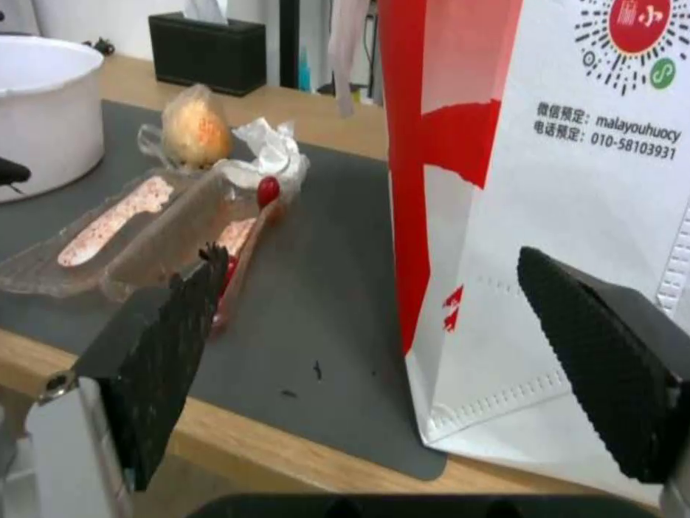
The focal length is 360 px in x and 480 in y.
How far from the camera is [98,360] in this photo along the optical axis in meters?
0.074

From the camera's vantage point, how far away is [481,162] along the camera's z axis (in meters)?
0.176

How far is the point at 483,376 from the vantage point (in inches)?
8.25

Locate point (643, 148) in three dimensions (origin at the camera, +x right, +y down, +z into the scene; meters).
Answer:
(0.132, -0.036, 0.155)

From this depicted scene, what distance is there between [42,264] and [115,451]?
1.129ft

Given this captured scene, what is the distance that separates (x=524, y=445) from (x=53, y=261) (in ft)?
1.325

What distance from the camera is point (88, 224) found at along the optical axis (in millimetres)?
368

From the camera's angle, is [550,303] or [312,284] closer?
[550,303]

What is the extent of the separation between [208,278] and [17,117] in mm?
393

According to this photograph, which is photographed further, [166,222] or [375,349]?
[166,222]

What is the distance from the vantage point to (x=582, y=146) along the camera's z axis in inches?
6.30

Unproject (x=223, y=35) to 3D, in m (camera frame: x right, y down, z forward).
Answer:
(-0.237, -0.330, 0.704)

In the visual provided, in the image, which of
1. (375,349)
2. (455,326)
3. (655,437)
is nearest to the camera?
(655,437)

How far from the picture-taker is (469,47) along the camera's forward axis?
17.0cm

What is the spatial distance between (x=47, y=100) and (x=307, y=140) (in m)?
0.341

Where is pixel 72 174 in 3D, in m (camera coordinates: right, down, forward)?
(-0.322, -0.075, 0.426)

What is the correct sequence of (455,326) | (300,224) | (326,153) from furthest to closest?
(326,153)
(300,224)
(455,326)

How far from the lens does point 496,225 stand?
0.181 metres

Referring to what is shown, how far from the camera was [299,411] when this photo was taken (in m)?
0.248

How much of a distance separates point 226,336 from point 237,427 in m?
0.068

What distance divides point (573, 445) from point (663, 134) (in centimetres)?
13.4

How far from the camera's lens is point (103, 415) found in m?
0.070

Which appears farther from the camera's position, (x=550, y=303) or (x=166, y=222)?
(x=166, y=222)
